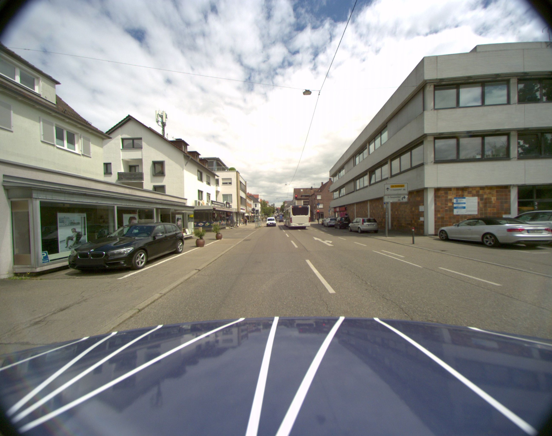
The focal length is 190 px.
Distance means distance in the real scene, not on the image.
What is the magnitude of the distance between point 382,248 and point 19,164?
19.3 m

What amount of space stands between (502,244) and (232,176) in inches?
1425

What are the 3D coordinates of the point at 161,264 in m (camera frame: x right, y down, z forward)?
(-4.37, 1.68, 7.33)

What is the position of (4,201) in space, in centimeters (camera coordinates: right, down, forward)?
(-719, -50, 511)

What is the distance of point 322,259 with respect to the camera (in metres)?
7.63

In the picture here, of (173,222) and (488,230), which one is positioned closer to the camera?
(488,230)

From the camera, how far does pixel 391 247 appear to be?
35.1 feet

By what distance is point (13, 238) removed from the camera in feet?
17.4

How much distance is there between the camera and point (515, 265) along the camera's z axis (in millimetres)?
6289

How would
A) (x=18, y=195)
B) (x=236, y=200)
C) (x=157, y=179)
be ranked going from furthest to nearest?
(x=236, y=200) > (x=157, y=179) > (x=18, y=195)

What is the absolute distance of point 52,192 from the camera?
246 inches

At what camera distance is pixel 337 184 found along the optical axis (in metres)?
38.7

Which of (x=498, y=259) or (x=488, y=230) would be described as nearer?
(x=498, y=259)

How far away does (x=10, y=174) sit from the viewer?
5.26m

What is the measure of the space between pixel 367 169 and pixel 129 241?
78.2ft

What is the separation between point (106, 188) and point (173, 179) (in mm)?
14164

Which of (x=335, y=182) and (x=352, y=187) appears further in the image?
(x=335, y=182)

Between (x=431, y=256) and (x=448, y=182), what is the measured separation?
7.89 metres

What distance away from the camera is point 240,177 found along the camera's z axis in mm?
39632

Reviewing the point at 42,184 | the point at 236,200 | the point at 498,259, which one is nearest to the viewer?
the point at 42,184

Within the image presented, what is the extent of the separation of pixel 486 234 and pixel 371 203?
15005 millimetres

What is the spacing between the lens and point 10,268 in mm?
5184

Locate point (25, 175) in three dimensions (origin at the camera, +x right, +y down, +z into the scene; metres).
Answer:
(-7.23, -1.29, 5.57)
